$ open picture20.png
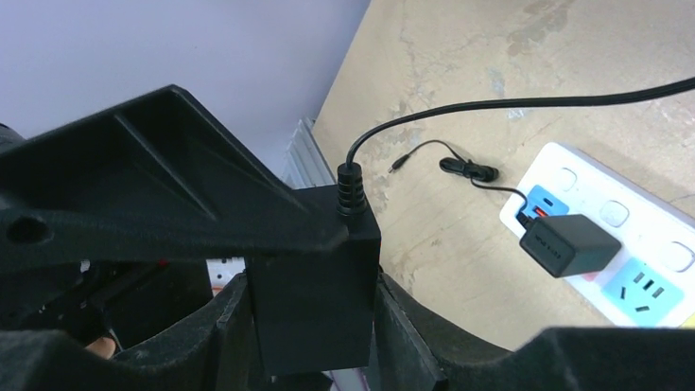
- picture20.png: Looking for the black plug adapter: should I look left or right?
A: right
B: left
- A: right
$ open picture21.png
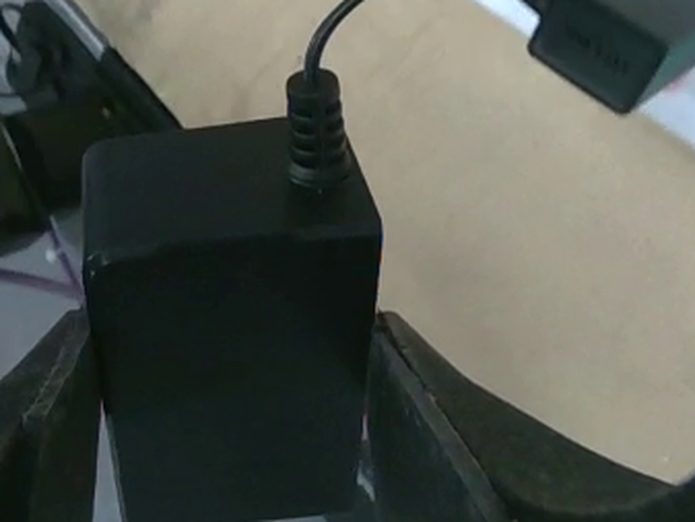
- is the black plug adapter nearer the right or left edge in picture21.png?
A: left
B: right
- A: left
